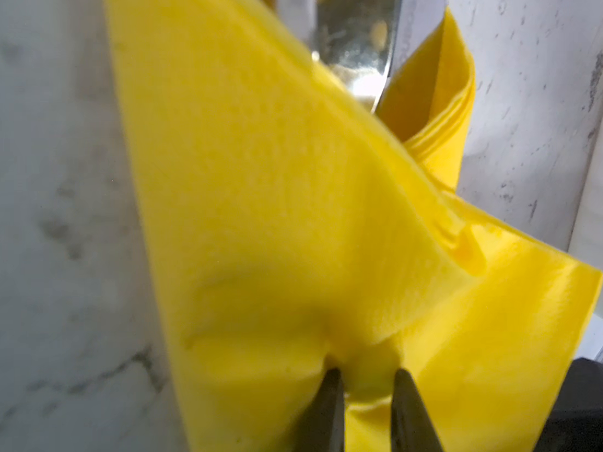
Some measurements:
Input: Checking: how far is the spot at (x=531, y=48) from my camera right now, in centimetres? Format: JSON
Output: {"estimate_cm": 10.8}
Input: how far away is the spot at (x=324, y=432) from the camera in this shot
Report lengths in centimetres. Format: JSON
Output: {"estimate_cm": 7.7}
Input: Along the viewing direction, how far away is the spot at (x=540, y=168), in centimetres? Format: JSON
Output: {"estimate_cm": 14.5}
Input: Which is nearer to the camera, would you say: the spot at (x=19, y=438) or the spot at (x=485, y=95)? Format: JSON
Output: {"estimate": "spot at (x=19, y=438)"}
